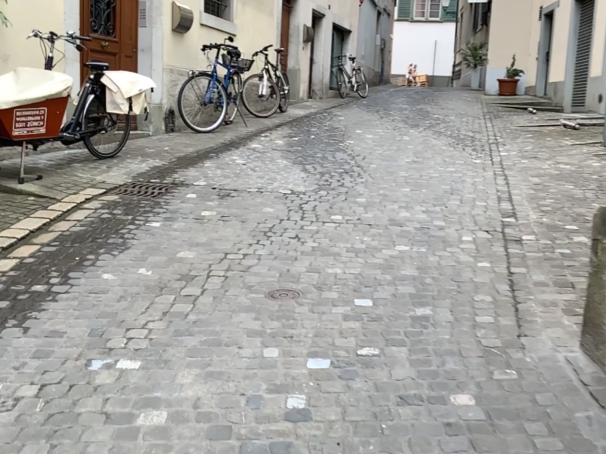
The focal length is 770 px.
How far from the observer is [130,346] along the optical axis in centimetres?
329

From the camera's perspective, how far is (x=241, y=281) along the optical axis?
4059 mm

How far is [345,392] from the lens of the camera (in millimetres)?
2882

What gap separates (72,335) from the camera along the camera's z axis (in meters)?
3.40

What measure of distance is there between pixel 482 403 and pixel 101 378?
1.45 meters

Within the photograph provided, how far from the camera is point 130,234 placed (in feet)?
16.0

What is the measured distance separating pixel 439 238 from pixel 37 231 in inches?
99.8

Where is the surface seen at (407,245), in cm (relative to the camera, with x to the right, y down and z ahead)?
(64, 12, 472)

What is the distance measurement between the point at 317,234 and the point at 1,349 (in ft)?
7.24

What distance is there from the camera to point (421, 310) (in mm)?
3655

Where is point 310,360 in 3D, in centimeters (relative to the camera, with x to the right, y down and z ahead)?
(3, 55, 314)

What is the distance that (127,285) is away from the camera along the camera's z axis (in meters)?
4.00

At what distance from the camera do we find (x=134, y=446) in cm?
255

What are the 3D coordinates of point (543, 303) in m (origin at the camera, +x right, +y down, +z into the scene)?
(1.19, 0.38, 3.76)

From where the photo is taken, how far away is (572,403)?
277cm
